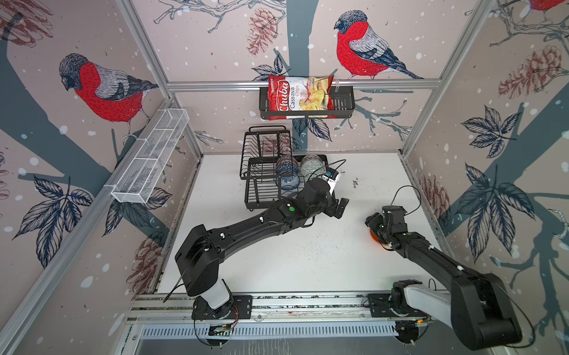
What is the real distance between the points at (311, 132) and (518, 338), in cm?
101.6
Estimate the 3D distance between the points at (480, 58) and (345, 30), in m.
0.559
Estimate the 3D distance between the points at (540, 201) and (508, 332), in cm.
40.0
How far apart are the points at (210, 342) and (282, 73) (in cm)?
104.6
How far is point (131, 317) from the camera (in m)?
0.738
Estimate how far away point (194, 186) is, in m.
1.107
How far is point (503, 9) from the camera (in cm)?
69.6
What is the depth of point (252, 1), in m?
0.775
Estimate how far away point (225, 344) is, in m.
0.681
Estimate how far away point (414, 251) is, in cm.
59.1
